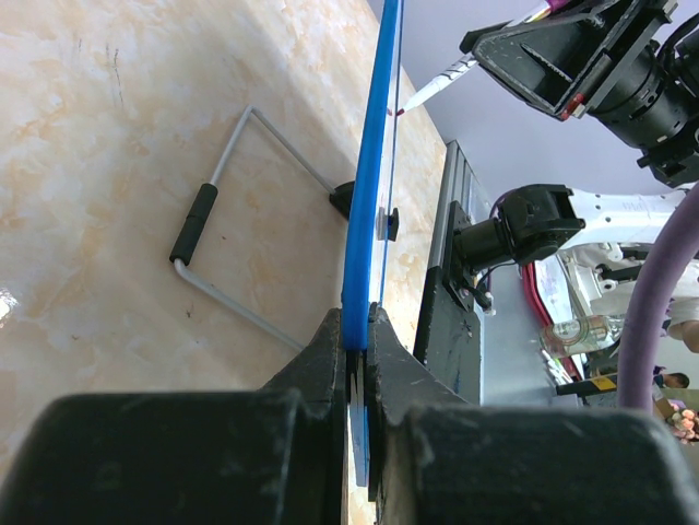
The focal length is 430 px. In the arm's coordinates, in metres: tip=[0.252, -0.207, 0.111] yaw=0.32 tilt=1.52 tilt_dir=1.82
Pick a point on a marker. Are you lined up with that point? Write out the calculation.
Marker: at (466, 62)
Going straight down, the gripper lands at: (188, 380)
Offset right in the picture ≈ 0.072 m
Offset up in the picture ≈ 0.218 m
Picture right, in the arm's axes = (cos(yaw), sin(yaw)) = (cos(0.32), sin(0.32)) = (0.949, 0.315)
Picture up, in the arm's axes = (-sin(yaw), cos(yaw)) = (-0.315, 0.949)
Move = offset right × picture right + offset up × picture up = 0.072 × (0.949, 0.315) + 0.218 × (-0.315, 0.949) = (0.000, 0.230) m
Target = tip + move = (0.252, -0.207) + (0.000, 0.230) = (0.252, 0.023) m
Length of the move = √(0.000² + 0.230²) = 0.230 m
Lined up (within 0.02 m)? 0.230 ≥ 0.02, so no
